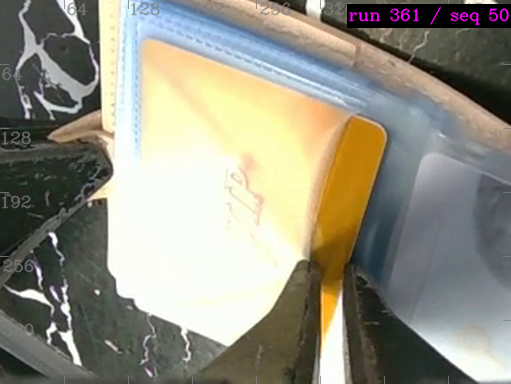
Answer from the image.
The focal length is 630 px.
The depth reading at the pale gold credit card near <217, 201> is 14.7 centimetres.
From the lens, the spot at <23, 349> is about 27.5 centimetres away.
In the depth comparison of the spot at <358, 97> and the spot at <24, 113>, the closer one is the spot at <358, 97>.
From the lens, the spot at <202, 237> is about 15.5 centimetres away.
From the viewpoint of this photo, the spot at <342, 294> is 13.2 centimetres away.
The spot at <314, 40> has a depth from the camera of 12.2 centimetres.
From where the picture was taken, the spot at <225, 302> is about 16.5 centimetres away.
